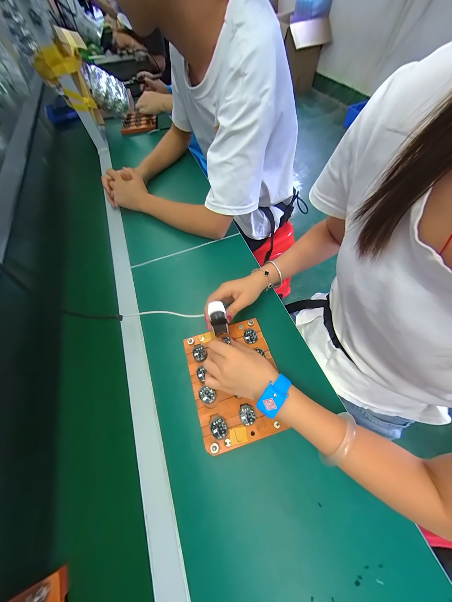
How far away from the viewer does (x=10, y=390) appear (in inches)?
36.90

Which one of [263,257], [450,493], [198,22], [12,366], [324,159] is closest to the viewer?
[450,493]

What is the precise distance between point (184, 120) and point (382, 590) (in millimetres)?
1057

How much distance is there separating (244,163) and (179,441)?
0.530 meters

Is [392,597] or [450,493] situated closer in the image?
[450,493]

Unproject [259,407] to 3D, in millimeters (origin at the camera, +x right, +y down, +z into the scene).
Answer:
(45, 141, 260)

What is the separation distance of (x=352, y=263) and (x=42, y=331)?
4.638 feet

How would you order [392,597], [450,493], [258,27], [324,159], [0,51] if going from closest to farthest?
[450,493], [392,597], [258,27], [0,51], [324,159]

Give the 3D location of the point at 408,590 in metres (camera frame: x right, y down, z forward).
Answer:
(0.215, 0.341, 0.231)

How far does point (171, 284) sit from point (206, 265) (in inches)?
3.89

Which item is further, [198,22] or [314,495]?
[198,22]

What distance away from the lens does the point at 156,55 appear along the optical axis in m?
1.220

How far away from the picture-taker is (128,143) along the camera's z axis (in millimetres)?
828

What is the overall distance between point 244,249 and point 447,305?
401 millimetres

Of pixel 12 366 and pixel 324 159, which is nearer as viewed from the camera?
pixel 12 366

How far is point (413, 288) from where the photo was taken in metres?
0.180

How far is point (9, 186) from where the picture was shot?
3.000ft

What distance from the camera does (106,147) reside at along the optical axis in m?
0.796

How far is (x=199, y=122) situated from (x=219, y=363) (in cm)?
66.1

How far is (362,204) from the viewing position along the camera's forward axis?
204mm

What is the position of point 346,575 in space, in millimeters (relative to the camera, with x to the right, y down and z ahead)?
(148, 337, 241)

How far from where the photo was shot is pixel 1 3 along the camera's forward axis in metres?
0.532

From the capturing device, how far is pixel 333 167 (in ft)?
0.816
